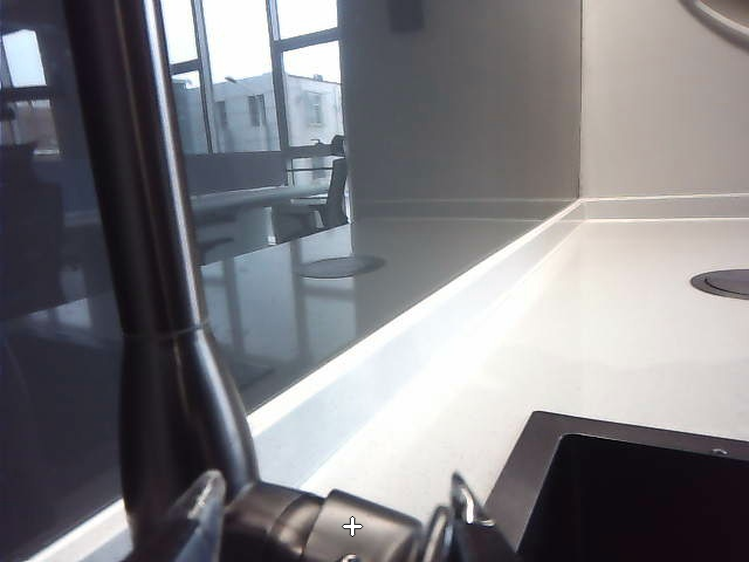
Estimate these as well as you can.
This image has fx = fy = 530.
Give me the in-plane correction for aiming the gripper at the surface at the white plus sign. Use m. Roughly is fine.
right 0.00 meters and down 0.05 meters
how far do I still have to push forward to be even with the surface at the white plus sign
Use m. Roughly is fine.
0.03 meters
